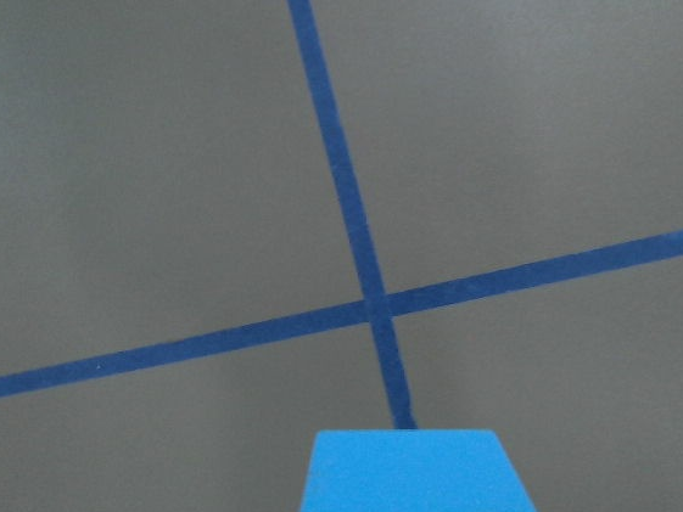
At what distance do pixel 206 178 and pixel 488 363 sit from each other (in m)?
0.157

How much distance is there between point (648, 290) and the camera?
23.0cm

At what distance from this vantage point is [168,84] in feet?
0.910

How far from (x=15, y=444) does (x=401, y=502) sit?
25.2 centimetres

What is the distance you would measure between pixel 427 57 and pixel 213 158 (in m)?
0.111

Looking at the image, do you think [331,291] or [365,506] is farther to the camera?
[331,291]

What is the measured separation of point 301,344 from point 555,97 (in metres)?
0.158

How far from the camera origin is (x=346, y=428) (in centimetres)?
25.7

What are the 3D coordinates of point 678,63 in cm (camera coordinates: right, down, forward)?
(14.1, -8.1, 22.8)

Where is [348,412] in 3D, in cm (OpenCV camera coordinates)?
(0.3, 7.1, 25.6)

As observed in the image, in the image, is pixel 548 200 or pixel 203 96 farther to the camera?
pixel 203 96

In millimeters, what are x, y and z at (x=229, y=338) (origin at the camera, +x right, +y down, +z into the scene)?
(-53, 39, 269)

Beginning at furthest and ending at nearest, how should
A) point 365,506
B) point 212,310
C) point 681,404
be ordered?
point 212,310 > point 681,404 > point 365,506

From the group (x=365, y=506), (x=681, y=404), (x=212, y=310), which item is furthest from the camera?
(x=212, y=310)

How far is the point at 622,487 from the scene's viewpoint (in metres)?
0.231

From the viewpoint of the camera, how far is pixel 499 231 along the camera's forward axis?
0.798 ft

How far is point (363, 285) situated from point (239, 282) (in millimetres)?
60

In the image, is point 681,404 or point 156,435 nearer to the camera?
point 681,404

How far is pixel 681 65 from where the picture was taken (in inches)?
8.98

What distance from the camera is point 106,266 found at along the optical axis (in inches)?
11.15

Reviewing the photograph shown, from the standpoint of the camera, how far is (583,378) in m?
0.235

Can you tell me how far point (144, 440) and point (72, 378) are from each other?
0.160 feet

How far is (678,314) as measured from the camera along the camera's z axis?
0.227 meters
